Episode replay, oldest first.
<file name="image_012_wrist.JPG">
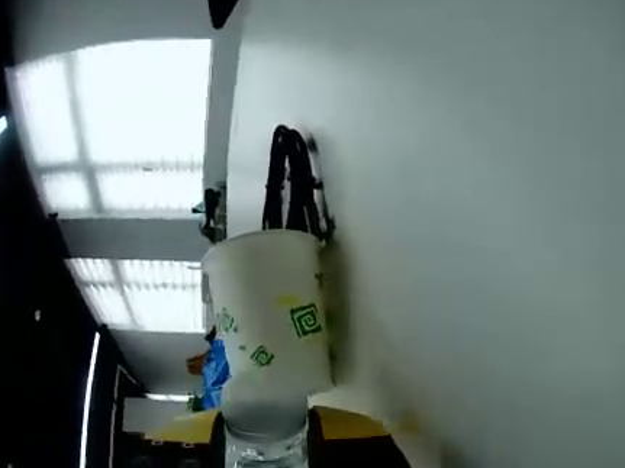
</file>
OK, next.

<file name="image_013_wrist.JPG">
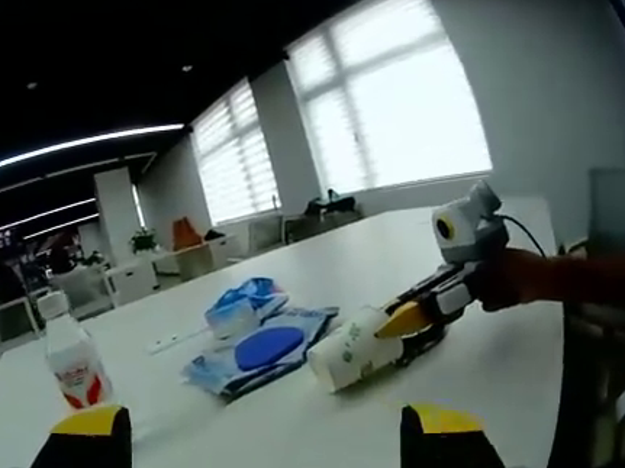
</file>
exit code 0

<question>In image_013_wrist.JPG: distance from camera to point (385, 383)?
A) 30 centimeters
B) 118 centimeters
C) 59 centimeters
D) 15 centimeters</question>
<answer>A</answer>
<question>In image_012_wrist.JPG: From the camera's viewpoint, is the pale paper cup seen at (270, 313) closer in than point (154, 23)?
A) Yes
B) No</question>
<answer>A</answer>
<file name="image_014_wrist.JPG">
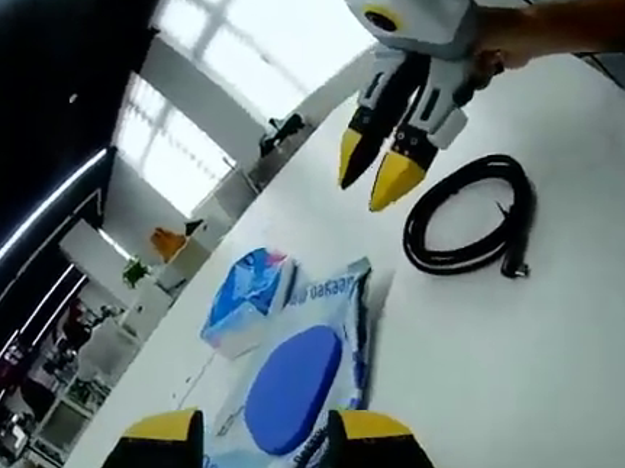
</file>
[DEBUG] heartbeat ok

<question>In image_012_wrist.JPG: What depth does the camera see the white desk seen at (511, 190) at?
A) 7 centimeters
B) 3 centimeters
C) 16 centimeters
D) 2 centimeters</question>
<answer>A</answer>
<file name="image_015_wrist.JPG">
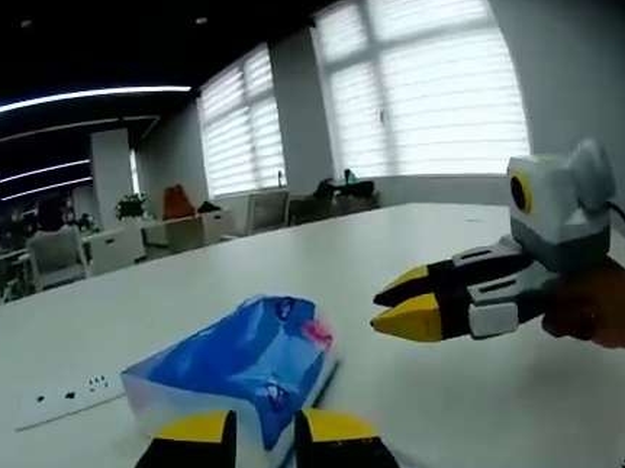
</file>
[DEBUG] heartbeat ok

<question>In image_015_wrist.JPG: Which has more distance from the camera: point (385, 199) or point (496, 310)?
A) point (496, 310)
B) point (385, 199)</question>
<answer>B</answer>
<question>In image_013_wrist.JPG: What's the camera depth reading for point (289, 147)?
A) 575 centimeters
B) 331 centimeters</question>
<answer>B</answer>
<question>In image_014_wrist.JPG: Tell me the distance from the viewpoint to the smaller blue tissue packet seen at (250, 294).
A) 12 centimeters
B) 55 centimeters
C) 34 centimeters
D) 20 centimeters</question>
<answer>C</answer>
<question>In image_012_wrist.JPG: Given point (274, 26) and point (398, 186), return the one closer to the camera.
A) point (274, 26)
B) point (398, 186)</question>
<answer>B</answer>
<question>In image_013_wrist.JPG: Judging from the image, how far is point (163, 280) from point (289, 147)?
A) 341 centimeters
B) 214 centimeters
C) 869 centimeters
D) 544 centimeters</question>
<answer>B</answer>
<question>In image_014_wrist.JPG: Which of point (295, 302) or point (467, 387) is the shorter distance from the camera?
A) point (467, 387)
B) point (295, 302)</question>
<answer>A</answer>
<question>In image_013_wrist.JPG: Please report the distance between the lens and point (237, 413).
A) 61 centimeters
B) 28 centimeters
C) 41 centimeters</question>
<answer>B</answer>
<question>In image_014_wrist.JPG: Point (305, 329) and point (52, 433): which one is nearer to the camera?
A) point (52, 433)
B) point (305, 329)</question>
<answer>B</answer>
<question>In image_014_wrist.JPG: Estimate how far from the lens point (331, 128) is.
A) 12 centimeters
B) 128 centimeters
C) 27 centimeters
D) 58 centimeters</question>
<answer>B</answer>
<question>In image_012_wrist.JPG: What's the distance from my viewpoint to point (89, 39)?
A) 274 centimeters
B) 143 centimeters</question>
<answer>B</answer>
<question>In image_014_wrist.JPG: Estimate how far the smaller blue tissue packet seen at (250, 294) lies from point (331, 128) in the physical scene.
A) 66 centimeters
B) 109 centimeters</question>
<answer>B</answer>
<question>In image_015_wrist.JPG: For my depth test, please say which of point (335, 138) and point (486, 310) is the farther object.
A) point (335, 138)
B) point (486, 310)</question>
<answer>A</answer>
